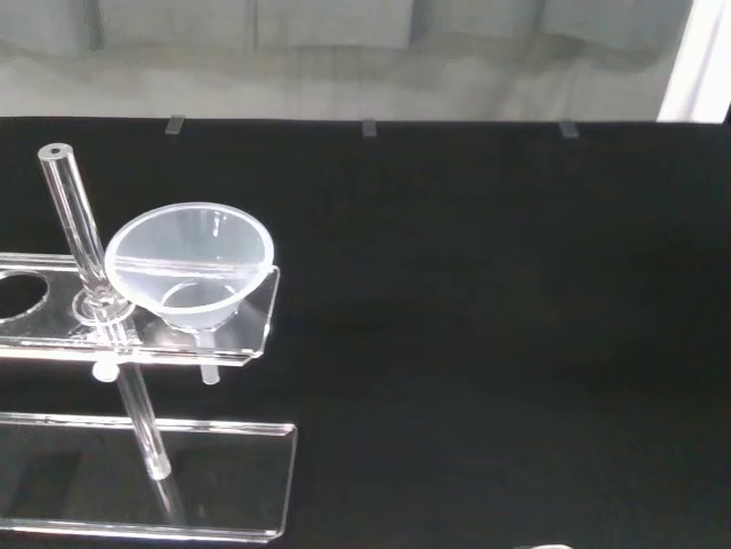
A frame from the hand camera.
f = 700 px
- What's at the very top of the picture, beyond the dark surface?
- A pale greyish background, perhaps a curtain or wall.
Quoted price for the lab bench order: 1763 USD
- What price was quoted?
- 1763 USD
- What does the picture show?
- A translucent funnel sits in a clear plastic stand with an upright rod, on a black surface with a pale grey background behind it.
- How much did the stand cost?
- Can't tell from the photo.
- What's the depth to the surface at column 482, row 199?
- About 833 millimeters.
